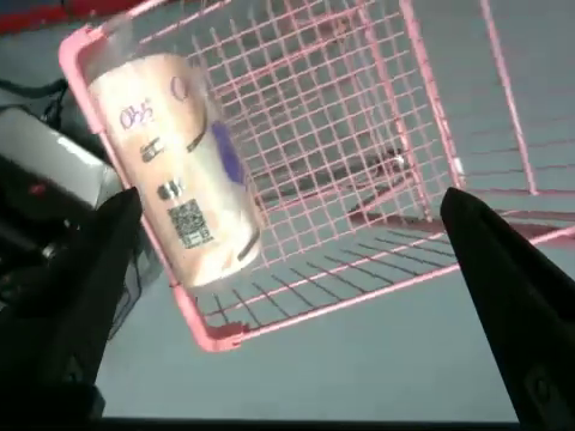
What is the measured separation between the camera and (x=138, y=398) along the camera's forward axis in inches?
42.34

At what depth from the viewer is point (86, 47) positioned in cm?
32.8

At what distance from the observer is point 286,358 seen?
1.163 metres

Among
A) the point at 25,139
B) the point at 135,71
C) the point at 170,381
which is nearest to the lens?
the point at 135,71

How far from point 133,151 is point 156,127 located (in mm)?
28

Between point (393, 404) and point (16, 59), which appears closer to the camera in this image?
point (16, 59)

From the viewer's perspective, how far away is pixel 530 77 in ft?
3.955

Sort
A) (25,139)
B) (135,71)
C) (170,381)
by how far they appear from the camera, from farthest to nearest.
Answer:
(170,381), (25,139), (135,71)

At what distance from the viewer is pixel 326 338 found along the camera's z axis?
3.853 feet

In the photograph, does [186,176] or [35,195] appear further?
[35,195]

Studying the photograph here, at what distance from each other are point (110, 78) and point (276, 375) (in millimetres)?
1050

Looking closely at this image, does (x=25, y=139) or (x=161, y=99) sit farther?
(x=25, y=139)

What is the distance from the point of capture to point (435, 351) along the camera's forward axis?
1.280 meters

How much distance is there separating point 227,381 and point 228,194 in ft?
3.124

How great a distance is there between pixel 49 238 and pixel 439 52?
110.7 cm

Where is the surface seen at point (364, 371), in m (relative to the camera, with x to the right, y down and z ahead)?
(0.236, 0.487, 1.241)

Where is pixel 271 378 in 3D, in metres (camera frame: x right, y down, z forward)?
(-0.051, 0.487, 1.167)

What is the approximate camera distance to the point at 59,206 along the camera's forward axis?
768mm

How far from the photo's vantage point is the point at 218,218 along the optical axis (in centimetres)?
32.5

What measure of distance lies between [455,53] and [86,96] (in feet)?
3.540

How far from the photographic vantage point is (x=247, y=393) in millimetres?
1162

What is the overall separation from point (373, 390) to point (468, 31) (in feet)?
3.632

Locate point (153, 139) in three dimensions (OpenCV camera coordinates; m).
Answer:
(-0.107, -0.061, 0.306)
